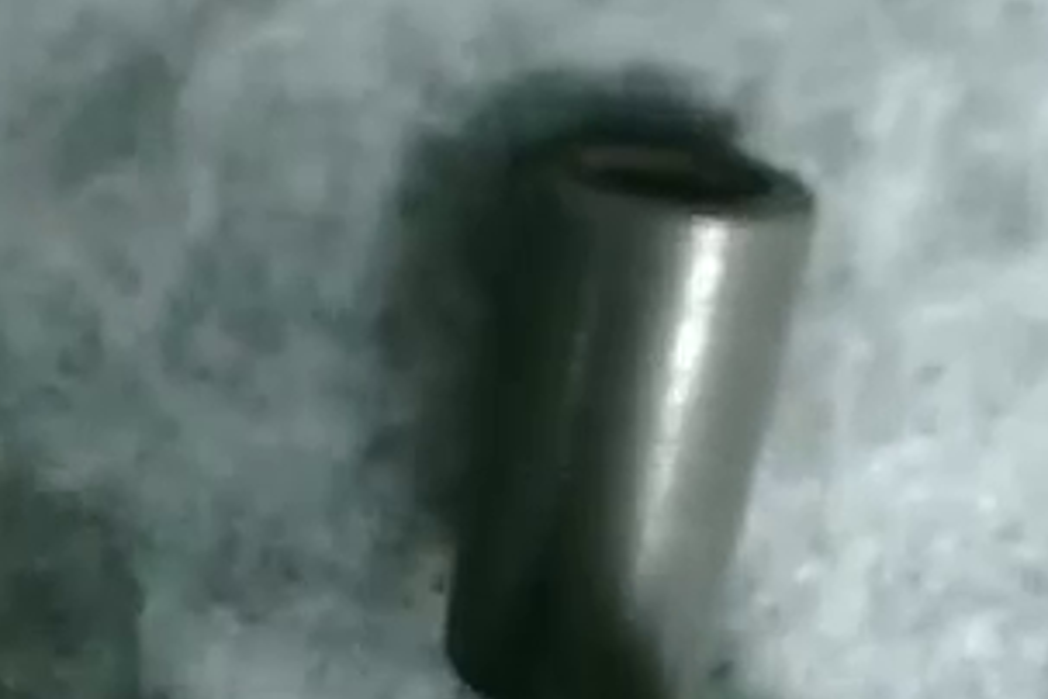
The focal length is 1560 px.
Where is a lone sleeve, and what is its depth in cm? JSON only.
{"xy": [624, 430], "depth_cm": 10.0}
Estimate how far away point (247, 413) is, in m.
0.113
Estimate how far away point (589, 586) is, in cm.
10.5
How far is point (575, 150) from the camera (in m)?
0.102
